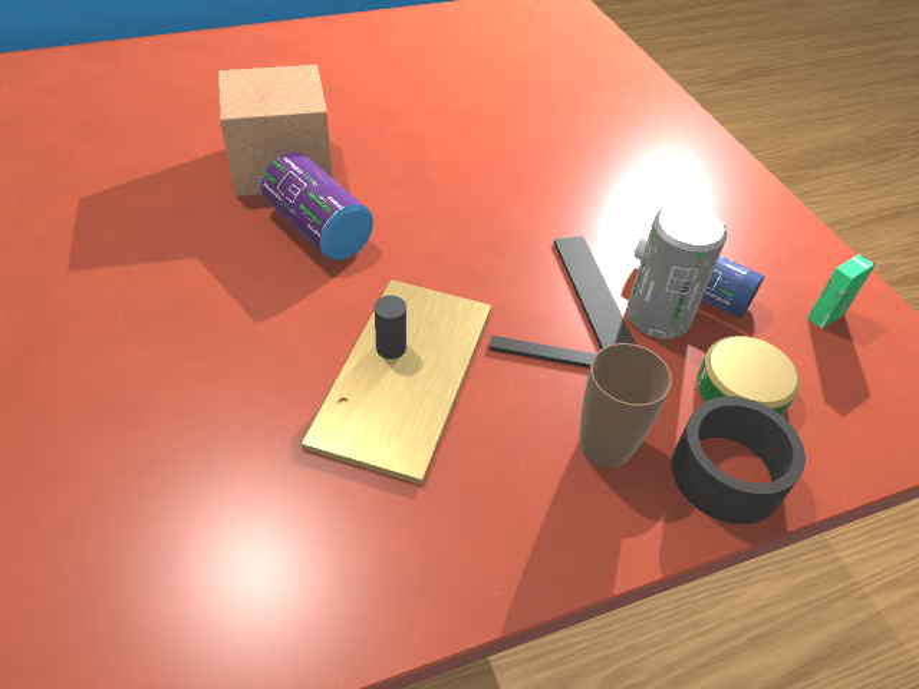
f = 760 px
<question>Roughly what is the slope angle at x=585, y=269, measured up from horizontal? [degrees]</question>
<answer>0</answer>
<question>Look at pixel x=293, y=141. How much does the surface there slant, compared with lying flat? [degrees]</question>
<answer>90</answer>
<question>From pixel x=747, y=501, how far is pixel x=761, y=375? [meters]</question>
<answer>0.138</answer>
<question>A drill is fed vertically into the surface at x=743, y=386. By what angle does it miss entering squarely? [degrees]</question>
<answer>1</answer>
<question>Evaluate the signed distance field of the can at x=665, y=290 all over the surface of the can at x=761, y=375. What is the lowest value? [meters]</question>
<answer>0.037</answer>
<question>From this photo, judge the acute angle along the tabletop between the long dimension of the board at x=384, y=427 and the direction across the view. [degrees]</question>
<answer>73</answer>
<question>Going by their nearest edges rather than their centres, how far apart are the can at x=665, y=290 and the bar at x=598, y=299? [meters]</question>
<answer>0.006</answer>
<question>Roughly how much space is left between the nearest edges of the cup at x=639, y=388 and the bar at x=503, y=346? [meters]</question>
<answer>0.061</answer>
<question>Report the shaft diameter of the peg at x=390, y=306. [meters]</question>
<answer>0.029</answer>
